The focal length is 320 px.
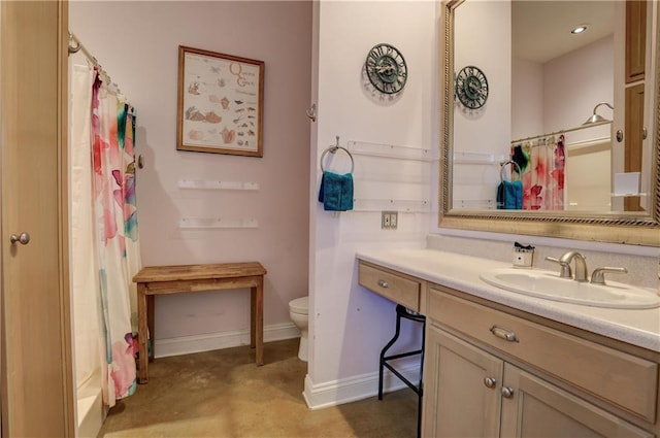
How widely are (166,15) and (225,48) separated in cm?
44

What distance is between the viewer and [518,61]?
161 cm

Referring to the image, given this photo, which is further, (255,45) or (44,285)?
(255,45)

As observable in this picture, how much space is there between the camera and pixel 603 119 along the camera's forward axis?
127 centimetres

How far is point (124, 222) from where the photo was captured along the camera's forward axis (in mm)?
1970

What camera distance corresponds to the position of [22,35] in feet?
2.93

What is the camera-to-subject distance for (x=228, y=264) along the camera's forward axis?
2.49m

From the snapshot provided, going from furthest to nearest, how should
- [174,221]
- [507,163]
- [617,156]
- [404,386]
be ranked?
[174,221]
[404,386]
[507,163]
[617,156]

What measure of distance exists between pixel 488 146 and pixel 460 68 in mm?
504

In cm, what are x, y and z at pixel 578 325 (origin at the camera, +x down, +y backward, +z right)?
(25, -77, 59)

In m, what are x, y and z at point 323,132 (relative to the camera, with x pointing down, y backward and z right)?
(-0.47, -1.75, -0.04)

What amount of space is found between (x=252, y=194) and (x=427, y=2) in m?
1.79

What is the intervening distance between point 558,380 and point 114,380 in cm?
192

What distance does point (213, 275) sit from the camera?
2.15m

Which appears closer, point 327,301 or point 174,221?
point 327,301

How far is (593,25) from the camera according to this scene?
130cm

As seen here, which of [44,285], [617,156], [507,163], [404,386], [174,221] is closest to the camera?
[44,285]

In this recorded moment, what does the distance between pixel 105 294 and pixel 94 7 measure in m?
1.95

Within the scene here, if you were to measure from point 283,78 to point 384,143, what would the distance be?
1.28 meters

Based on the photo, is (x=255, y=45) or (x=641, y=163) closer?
(x=641, y=163)

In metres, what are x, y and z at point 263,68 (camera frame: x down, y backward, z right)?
(-1.21, -2.58, -0.53)

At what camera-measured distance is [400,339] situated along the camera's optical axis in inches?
79.0

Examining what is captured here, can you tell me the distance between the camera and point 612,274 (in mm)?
1152
